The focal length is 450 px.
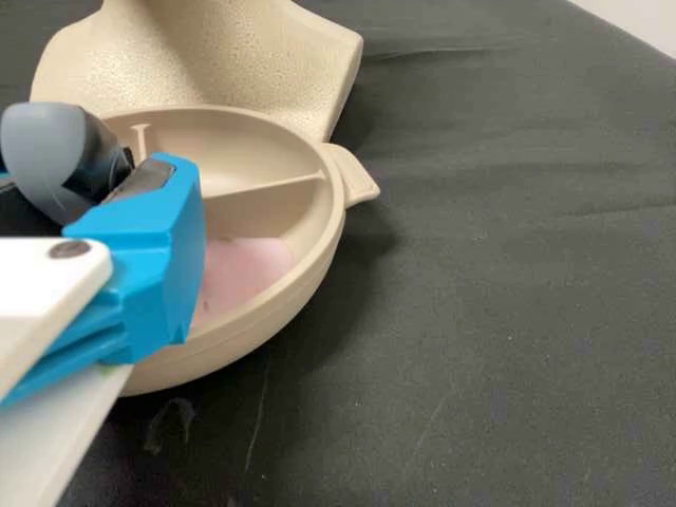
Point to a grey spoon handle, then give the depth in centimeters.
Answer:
[48, 153], 9.2 centimeters

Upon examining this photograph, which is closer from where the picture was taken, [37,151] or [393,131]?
[37,151]

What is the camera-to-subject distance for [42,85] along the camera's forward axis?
0.299m

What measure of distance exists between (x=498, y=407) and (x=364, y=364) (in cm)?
5.4

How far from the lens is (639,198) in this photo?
27.1cm

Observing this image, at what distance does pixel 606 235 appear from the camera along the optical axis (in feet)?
0.813

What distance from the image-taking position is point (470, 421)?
0.171 meters

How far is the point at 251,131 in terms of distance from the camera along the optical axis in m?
0.255

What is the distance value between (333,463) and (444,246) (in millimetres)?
127

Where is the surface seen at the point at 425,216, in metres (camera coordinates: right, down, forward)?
(0.047, -0.018, 0.264)

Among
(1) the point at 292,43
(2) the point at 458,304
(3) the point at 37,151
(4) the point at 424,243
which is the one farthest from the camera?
(1) the point at 292,43

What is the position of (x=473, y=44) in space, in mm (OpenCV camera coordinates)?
(132, -207, 469)

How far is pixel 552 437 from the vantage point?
16.6 centimetres

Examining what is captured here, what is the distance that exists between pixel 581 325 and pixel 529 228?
0.223 ft

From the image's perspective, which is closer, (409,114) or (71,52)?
(71,52)

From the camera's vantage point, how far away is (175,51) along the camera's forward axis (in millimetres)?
279

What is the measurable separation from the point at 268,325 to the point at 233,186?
123mm

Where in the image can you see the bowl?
[329, 226]

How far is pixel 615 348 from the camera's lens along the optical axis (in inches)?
7.65
